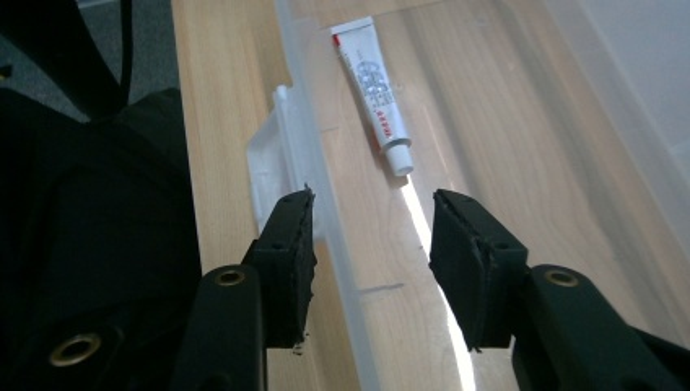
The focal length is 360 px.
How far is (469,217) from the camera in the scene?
8.3cm

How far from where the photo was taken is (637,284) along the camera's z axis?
0.693 feet

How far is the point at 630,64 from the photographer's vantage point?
0.860ft

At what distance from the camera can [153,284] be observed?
0.787 feet

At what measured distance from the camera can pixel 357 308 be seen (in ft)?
0.696

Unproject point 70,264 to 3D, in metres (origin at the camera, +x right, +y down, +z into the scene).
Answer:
(-0.172, 0.044, 0.220)

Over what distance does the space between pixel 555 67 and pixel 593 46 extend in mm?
37

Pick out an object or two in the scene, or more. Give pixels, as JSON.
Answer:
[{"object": "box", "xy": [326, 220]}]

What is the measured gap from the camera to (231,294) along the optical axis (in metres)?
0.064

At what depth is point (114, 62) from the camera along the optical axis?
105.1 centimetres

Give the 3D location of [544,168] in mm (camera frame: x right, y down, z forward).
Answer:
(135, -18, 237)

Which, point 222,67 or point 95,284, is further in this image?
point 222,67

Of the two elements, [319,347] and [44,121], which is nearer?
[319,347]

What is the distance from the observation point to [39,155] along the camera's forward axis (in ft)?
0.802

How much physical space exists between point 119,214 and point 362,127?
0.181m

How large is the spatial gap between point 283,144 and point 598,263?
0.204m

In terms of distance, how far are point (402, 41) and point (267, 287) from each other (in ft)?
0.833

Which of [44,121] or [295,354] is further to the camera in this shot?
[44,121]
